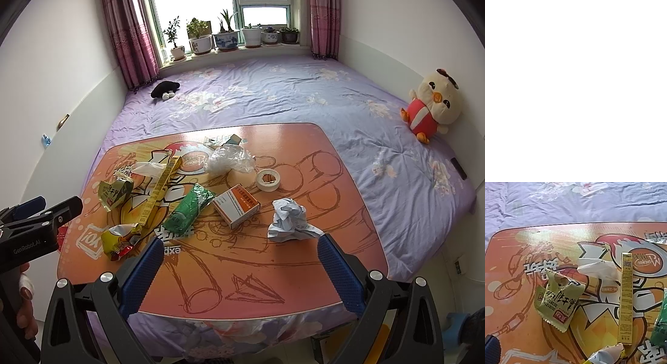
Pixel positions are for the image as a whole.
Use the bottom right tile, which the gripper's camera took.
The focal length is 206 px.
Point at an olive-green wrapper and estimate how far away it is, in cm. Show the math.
Location: (559, 300)
Opposite edges: (546, 321), (565, 277)
Apparent span = √((565 - 546)² + (321 - 277)²) = 48 px
Actual span ≈ 6.0 cm
Depth = focal length × actual span / apparent span = 206 × 6.0 / 48 = 25.8 cm
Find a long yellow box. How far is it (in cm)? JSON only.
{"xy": [627, 294], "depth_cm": 27.2}
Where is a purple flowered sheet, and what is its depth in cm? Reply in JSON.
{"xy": [618, 185], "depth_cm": 100.5}
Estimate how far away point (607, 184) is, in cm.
101.3
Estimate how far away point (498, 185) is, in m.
1.05
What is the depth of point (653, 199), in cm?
91.7
